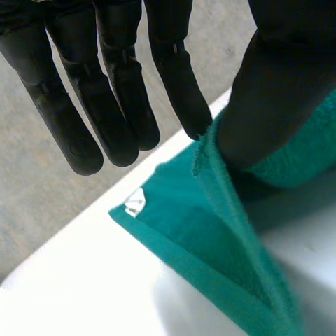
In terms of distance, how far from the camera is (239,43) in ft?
2.338

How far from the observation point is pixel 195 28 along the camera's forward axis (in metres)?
0.673

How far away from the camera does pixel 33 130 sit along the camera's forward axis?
58.8cm

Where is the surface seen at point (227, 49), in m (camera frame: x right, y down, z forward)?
(0.152, -0.302, 0.704)

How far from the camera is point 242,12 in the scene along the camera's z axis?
2.313ft

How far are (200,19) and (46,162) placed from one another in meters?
0.500

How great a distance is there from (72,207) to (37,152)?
0.482ft

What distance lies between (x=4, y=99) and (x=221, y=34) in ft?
1.747

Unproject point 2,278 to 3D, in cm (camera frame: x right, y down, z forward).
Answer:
(-37.3, 25.0, 60.0)

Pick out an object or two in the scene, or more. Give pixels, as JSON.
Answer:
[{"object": "towel", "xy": [228, 267]}]

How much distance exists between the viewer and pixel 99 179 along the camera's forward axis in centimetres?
64.3

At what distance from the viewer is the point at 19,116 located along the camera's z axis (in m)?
0.577

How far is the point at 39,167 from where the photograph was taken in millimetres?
601

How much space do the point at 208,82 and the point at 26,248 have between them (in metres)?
0.590

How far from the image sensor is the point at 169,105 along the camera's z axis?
0.675 metres
